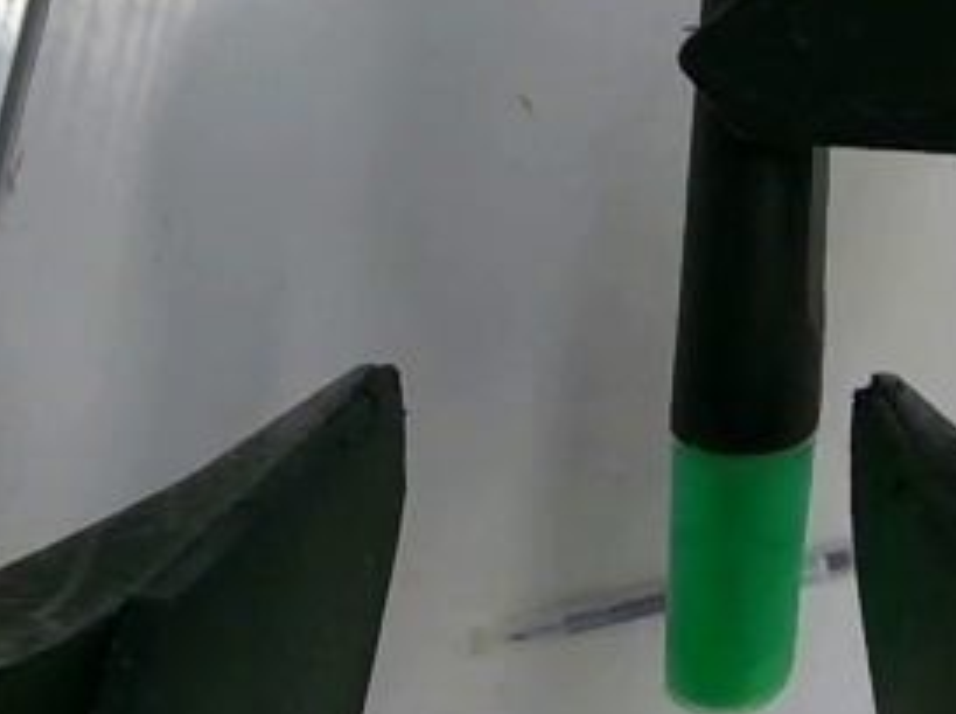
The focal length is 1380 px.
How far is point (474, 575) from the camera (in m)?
0.34
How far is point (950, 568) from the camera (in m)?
0.09
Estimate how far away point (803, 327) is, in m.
0.15
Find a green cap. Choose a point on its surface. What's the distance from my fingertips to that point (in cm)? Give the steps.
Where the fingertips would meet: at (620, 401), depth: about 14.9 cm
Green cap: at (730, 582), depth: about 15.5 cm
Ahead = object depth - fingertip depth = 15.5 - 14.9 = 0.6 cm
Right of the fingertips: about 1.2 cm
Down from the fingertips: about 2.1 cm
Total distance = sqrt(ahead^2 + right^2 + down^2) = sqrt(0.6^2 + 1.2^2 + 2.1^2) = 2.5 cm
